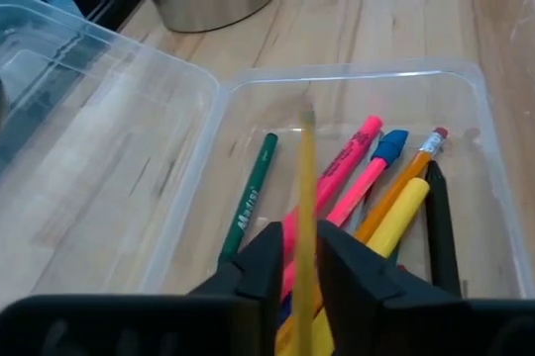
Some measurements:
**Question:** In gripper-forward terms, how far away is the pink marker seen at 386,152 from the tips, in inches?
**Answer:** about 2.2 in

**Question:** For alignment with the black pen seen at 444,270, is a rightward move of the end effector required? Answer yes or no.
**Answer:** yes

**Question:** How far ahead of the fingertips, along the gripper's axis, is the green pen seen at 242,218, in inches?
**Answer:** about 2.0 in

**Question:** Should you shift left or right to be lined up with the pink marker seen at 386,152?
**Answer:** right

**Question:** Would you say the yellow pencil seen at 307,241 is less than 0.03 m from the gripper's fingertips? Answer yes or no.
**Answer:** yes

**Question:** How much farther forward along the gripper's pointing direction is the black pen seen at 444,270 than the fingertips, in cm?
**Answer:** about 1.1 cm

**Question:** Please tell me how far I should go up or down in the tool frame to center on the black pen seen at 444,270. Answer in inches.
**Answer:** down: 0.8 in

